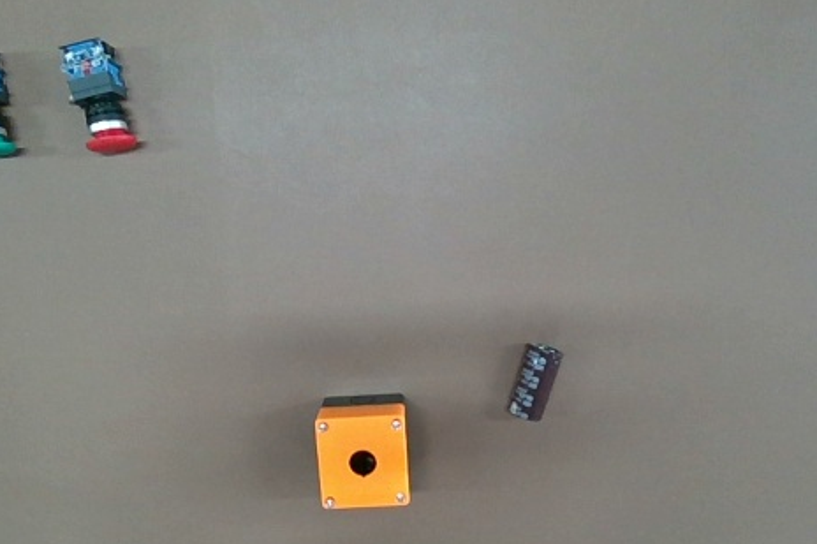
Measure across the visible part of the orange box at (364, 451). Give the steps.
Real size ≈ 7.1 cm
Endpoints: (318, 454), (406, 450)
Apparent size = sqrt((406 - 318)^2 + (454 - 450)^2) = 88 px
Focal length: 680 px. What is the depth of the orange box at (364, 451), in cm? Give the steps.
Distance from the camera = focal length * real size / apparent size = 680 * 7.1 / 88 = 54.9 cm
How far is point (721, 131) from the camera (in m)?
0.545
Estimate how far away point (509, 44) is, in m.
0.531
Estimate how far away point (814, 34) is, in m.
0.527
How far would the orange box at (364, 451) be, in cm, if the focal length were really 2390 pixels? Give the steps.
Distance from the camera = focal length * real size / apparent size = 2390 * 7.1 / 88 = 192.8 cm
